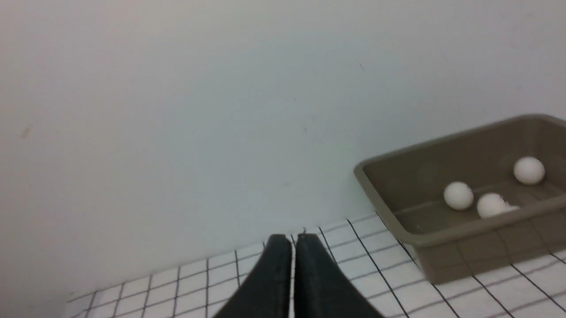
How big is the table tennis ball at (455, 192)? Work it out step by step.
Real size ≈ 4.0 cm
Opposite edges: (449, 184), (467, 207)
Size in pixels = √((467 - 449)² + (207 - 184)²) = 29 px
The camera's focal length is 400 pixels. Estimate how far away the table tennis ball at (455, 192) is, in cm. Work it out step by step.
Distance = focal length · real size / size in pixels = 400 · 4.0 / 29 = 55.2 cm
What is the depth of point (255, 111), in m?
0.535
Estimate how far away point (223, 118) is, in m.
0.533
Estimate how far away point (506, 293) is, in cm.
43.4
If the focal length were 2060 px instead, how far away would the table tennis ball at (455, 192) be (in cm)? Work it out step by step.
Distance = focal length · real size / size in pixels = 2060 · 4.0 / 29 = 284.1 cm
